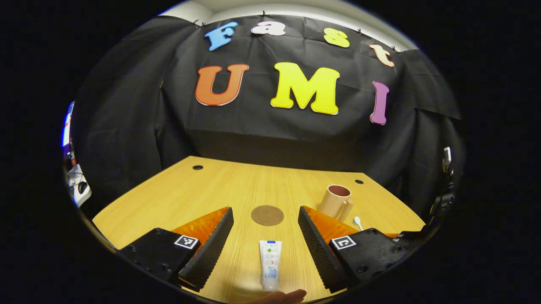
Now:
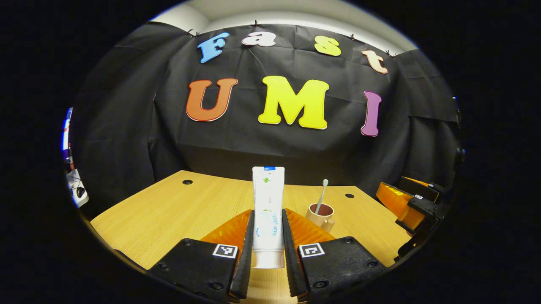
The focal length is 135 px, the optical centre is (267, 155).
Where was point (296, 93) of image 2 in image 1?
[308, 79]
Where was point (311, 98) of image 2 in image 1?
[322, 85]
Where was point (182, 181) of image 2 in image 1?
[192, 167]
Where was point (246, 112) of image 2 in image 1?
[258, 96]
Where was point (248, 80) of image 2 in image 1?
[259, 66]
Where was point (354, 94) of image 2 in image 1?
[363, 84]
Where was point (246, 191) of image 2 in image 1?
[259, 175]
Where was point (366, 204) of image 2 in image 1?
[375, 191]
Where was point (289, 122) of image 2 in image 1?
[301, 106]
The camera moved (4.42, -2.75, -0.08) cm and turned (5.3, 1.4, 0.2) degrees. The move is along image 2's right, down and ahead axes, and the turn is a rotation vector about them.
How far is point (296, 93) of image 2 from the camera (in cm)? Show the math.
Match in image 1: (308, 79)
Lens distortion: too large to triangulate
Depth ≈ 59.2 cm
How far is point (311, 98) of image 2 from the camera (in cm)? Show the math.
Match in image 1: (322, 85)
Lens distortion: too large to triangulate
Depth ≈ 59.4 cm
